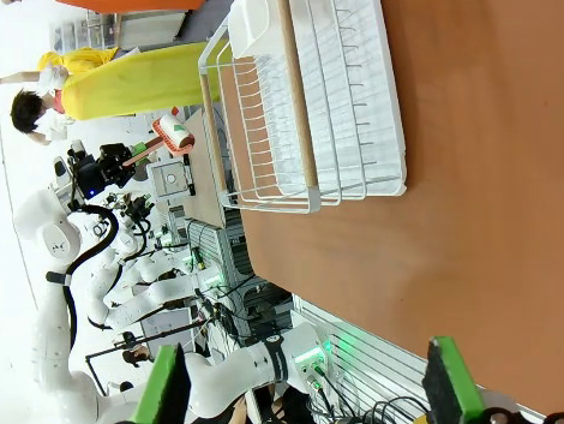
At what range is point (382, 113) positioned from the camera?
1.853 feet

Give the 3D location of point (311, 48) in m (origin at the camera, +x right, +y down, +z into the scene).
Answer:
(0.047, -0.278, 0.704)

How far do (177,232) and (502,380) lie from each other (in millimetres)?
2709

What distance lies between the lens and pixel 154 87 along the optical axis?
179.3 centimetres

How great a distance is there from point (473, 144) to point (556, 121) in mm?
110

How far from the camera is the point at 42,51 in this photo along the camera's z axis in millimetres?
3095

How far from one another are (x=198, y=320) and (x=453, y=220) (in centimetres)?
267.3

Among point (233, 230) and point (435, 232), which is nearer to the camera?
point (435, 232)

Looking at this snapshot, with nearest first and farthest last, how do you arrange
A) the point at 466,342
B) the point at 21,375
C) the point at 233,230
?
the point at 466,342, the point at 233,230, the point at 21,375

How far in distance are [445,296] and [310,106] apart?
40.3cm

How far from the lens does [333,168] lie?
0.72 meters

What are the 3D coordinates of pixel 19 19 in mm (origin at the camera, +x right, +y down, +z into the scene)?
(-2258, -1681, 3003)

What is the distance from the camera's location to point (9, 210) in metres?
3.01

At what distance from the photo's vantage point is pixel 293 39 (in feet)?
1.62

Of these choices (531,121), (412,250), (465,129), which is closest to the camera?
(531,121)

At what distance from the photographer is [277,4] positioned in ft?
1.57

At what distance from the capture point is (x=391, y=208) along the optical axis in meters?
0.59

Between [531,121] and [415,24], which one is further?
[415,24]

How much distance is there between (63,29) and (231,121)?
289.9cm

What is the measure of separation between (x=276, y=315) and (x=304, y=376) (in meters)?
1.24

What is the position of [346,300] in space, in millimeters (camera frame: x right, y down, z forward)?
(117, 163, 780)

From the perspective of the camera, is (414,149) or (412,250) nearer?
(414,149)

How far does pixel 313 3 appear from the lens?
0.58 m
